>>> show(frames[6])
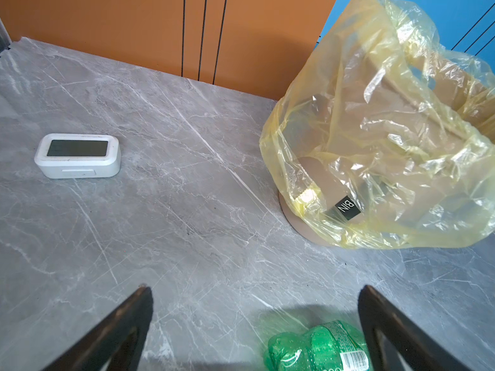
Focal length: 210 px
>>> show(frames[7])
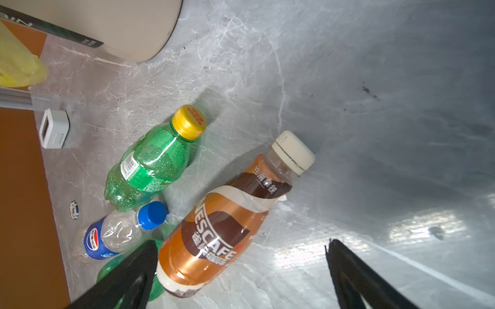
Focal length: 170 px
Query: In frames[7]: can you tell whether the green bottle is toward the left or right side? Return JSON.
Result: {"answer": "left"}
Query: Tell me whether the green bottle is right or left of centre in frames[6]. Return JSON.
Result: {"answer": "right"}
